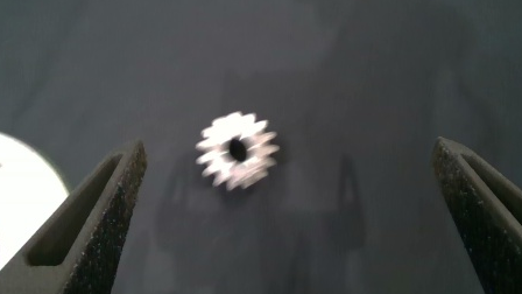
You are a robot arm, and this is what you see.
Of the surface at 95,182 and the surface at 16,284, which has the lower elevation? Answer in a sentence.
Of the surface at 95,182 and the surface at 16,284, the surface at 95,182 is lower.

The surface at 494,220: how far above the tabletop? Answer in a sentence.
The surface at 494,220 is 15.3 centimetres above the tabletop.

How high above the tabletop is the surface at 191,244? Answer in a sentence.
Relative to the tabletop, the height of the surface at 191,244 is 0.0 centimetres.

